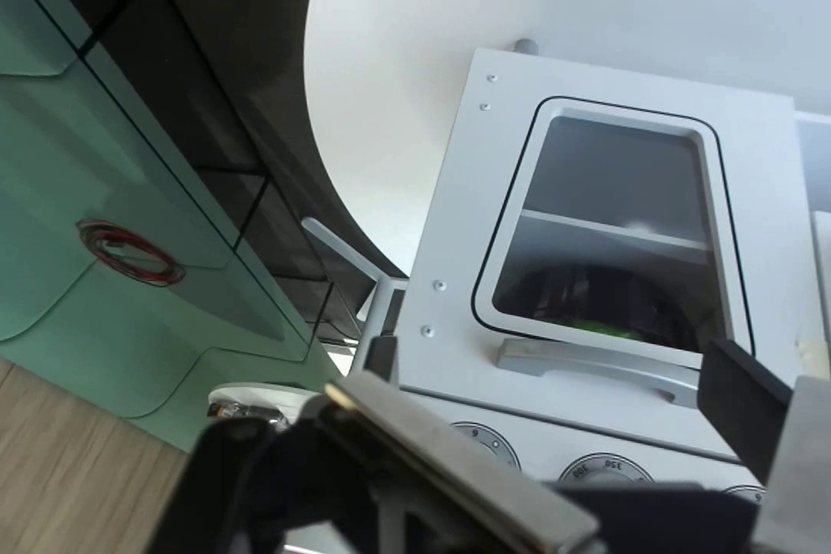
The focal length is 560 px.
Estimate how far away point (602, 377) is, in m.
0.35
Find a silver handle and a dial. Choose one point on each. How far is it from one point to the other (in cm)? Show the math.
Silver handle: pixel (529, 356), depth ≈ 32.8 cm
Dial: pixel (598, 468), depth ≈ 32.1 cm
Offset across the image ≈ 7.3 cm
Depth offset = 32.8 − 32.1 = 0.7 cm
Straight-line distance = √(offset across the image² + depth offset²) = √(7.3² + 0.7²) = 7.3 cm
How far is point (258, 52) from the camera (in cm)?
155.9
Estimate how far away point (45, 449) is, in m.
2.10
